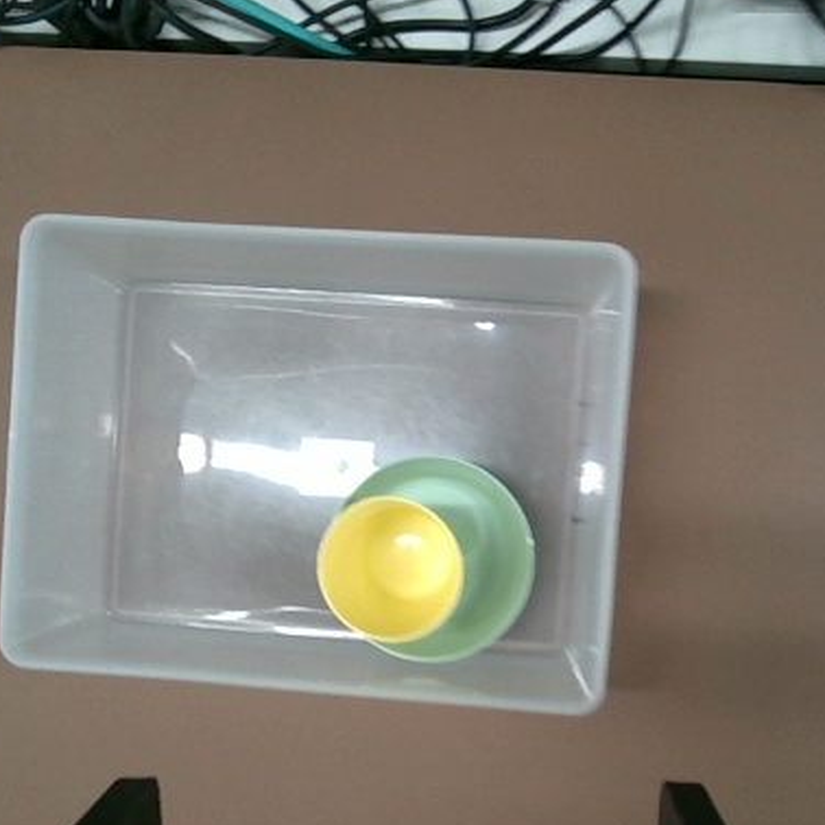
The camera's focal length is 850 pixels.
Query: Which way does the box near 195,396 travel if it's shoved inward, toward the photo's middle, right or left?
Result: Right.
Query: Tapping the box near 195,396 on its right edge sends it which way, away from the centre or toward the centre of the image?
Result: Away from the centre.
